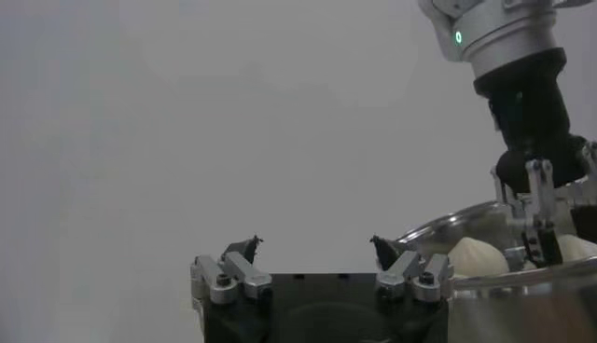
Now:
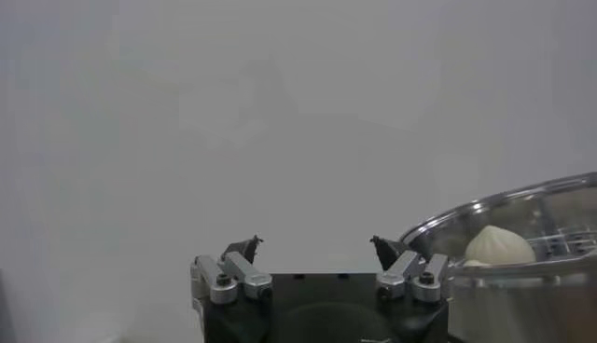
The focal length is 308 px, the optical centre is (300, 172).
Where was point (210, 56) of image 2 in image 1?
[195, 73]
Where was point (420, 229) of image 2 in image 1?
[401, 241]
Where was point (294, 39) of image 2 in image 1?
[278, 57]
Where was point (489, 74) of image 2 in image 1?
[464, 91]
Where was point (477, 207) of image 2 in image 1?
[453, 220]
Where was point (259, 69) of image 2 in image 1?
[244, 86]
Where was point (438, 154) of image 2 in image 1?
[418, 168]
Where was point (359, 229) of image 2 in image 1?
[343, 242]
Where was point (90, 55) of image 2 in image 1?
[74, 71]
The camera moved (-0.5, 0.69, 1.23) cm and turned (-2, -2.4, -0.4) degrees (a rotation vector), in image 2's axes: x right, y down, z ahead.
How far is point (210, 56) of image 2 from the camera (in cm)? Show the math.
Same point in image 1: (195, 73)
Lens distortion: small
Without the rotation = (195, 73) rotated by (2, 2.4, 0.4) degrees = (209, 62)
Disparity in y = 62 - 56 = 6 px, too small to triangulate
Depth ≈ 67.2 cm
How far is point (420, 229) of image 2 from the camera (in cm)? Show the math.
Same point in image 1: (401, 241)
Lens distortion: small
Without the rotation = (401, 241) rotated by (2, 2.4, 0.4) degrees = (414, 231)
Disparity in x = 414 - 420 = -6 px, too small to triangulate
Depth ≈ 41.5 cm
